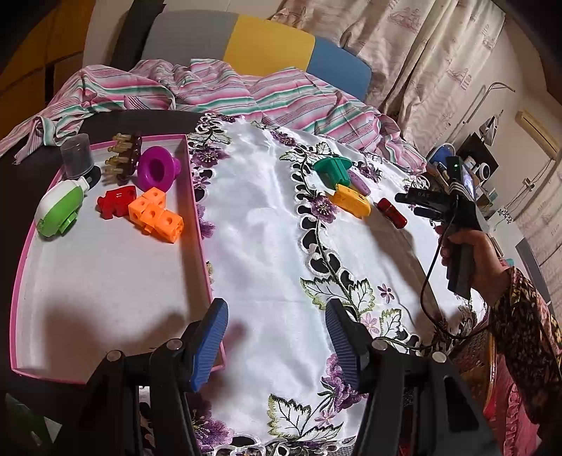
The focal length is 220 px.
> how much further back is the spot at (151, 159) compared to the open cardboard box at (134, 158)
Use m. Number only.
open cardboard box not visible
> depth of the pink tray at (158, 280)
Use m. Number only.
0.165
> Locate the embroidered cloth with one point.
(267, 246)
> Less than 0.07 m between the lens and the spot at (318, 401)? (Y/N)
N
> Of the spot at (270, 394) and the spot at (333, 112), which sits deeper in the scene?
spot at (333, 112)
